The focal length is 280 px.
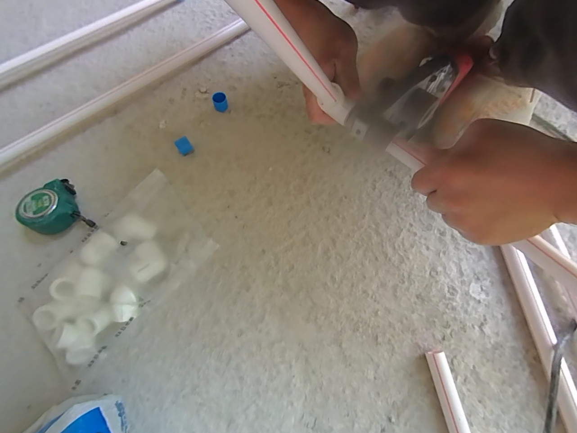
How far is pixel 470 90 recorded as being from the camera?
1.336ft

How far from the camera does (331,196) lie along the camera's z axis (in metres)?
0.411

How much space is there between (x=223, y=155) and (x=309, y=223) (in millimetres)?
174

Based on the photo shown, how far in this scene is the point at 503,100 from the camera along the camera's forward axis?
0.395 metres

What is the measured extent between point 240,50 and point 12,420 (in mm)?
622

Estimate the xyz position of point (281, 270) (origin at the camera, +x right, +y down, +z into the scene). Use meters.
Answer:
(-0.009, 0.073, 0.373)

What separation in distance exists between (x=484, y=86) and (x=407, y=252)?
0.853 feet

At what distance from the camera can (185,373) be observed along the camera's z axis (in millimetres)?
333

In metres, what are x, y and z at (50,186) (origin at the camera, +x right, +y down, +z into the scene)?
(-0.323, -0.041, 0.379)

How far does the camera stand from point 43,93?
0.487 metres

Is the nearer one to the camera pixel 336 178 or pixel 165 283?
pixel 165 283

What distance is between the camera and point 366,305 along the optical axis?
1.170 ft

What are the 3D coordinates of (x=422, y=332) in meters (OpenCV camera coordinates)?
(0.164, 0.143, 0.343)

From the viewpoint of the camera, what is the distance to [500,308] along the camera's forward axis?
0.352m

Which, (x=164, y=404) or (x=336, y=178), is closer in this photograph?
(x=164, y=404)

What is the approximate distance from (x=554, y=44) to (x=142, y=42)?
0.624m

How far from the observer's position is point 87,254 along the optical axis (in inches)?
13.70

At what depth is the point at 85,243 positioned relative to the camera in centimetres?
35.7

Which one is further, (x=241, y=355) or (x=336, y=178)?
(x=336, y=178)

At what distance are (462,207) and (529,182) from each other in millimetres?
48

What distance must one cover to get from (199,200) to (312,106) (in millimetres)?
206
